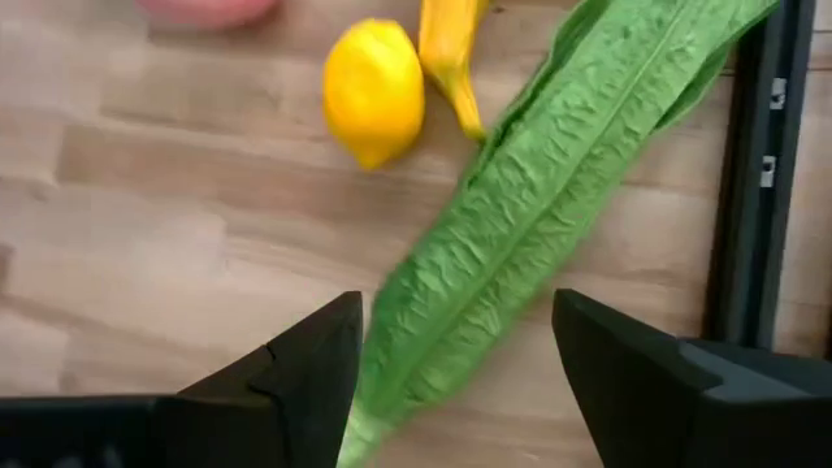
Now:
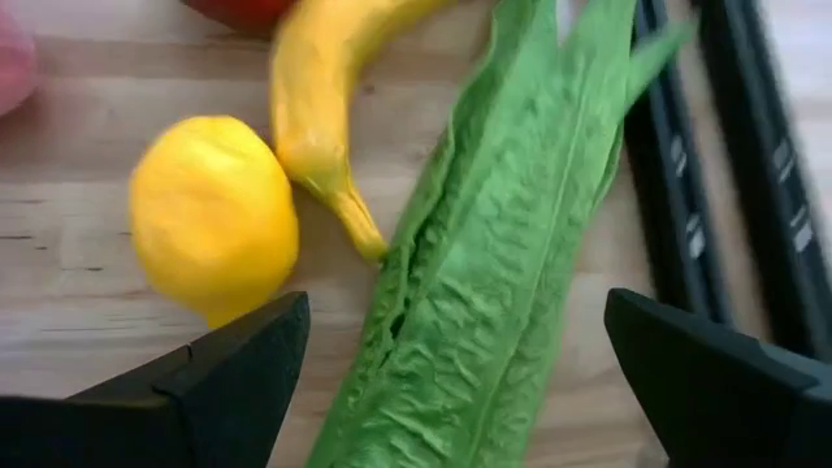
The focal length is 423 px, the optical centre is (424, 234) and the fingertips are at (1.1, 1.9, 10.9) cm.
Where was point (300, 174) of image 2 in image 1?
[431, 70]
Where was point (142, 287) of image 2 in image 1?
[323, 135]
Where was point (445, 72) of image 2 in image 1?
out of view
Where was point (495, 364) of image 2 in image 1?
[529, 213]
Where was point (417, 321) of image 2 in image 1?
[485, 178]
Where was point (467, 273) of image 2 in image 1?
[528, 151]
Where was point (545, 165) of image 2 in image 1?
[616, 80]
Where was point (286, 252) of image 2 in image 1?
[413, 120]
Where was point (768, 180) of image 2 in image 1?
out of view
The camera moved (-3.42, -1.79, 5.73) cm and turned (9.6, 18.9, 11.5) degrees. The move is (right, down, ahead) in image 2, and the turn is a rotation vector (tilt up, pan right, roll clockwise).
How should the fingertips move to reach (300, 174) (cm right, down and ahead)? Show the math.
Same point in image 1: (431, 70)
Lens distortion: small
Corrected for the turn = (431, 70) rotated by (-9.6, -18.9, -11.5) degrees = (264, 156)
Disparity in x = 264 − 300 = -36 px
Pixels from centre = 264 − 424 = -160 px
Depth = (focal length × move right − pixels from centre × move ahead) / disparity = (423 × (-3.42) − (-160) × 5.73) / (-36) = (-1446.66 − (-916.8)) / (-36) = -529.86 / (-36) = 14.7 cm
Right of the camera = (x − centre x) × depth / focal length = (300 − 424) × 14.7 / 423 = -4.3 cm
Down from the camera = (y − centre y) × depth / focal length = (174 − 234) × 14.7 / 423 = -2.1 cm
Offset = (right, down, depth) − fingertips = (-4.3, -2.1, 14.7) − (1.1, 1.9, 10.9) = (-5.4, -4.0, 3.8) cm
Between the fingers? no
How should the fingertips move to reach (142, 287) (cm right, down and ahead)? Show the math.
Same point in image 1: (323, 135)
Lens distortion: small
Corrected for the turn = (323, 135) rotated by (-9.6, -18.9, -11.5) degrees = (148, 238)
Disparity in y = 238 − 287 = -49 px
Pixels from centre = 238 − 234 = 4 px
Depth = (focal length × move down − pixels from centre × move ahead) / disparity = (423 × (-1.79) − 4 × 5.73) / (-49) = (-757.17 − 22.92) / (-49) = -780.09 / (-49) = 15.9 cm
Right of the camera = (x − centre x) × depth / focal length = (142 − 424) × 15.9 / 423 = -10.6 cm
Down from the camera = (y − centre y) × depth / focal length = (287 − 234) × 15.9 / 423 = 2.0 cm
Offset = (right, down, depth) − fingertips = (-10.6, 2.0, 15.9) − (1.1, 1.9, 10.9) = (-11.7, 0.1, 5.0) cm
Between the fingers? no
